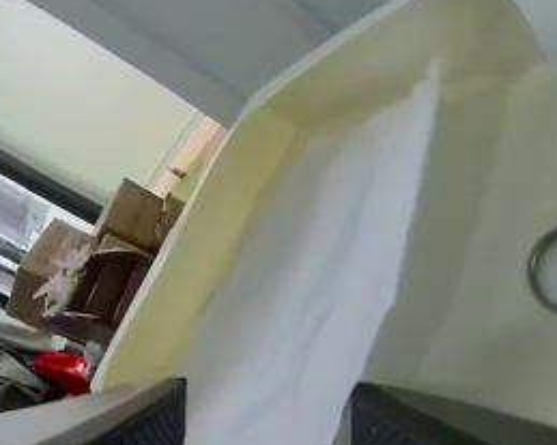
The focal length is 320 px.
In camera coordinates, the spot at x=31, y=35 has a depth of 93.0 cm.
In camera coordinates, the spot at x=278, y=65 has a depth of 77.0 cm.
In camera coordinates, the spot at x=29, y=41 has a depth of 94.7 cm.
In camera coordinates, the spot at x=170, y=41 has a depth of 71.8 cm.
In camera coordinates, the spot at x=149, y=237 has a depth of 105.3 cm.
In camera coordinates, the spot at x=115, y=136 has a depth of 125.4 cm.
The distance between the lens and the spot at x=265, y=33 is 71.7 cm.
